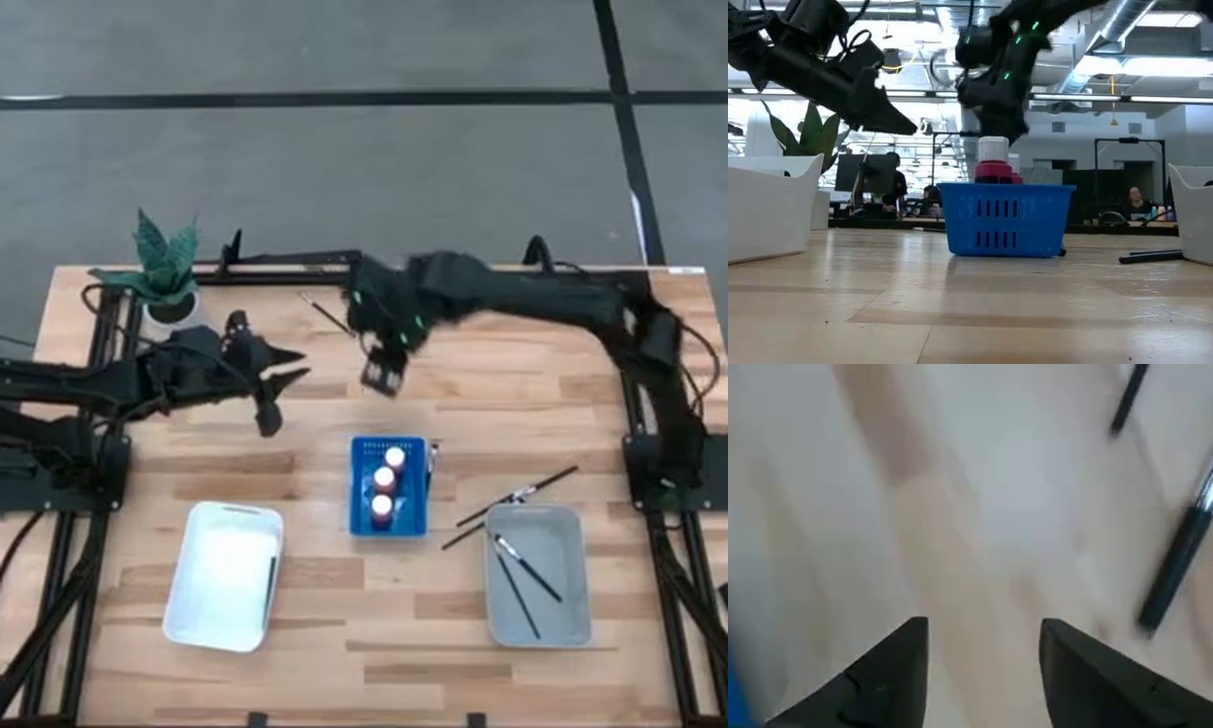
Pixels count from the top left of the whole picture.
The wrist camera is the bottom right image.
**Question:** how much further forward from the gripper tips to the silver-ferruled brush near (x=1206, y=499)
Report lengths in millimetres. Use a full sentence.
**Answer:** The along-axis distance from the fingertips to the silver-ferruled brush near (x=1206, y=499) works out to 120 millimetres.

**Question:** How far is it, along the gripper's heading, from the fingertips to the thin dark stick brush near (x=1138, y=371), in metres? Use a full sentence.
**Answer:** Counting only the direction the gripper points, the thin dark stick brush near (x=1138, y=371) is ahead of the jaw tips by 0.143 metres.

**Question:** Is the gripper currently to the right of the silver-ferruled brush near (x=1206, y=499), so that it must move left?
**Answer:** no

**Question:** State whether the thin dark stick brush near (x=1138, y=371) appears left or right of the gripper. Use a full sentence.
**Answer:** The thin dark stick brush near (x=1138, y=371) lies to the gripper's right.

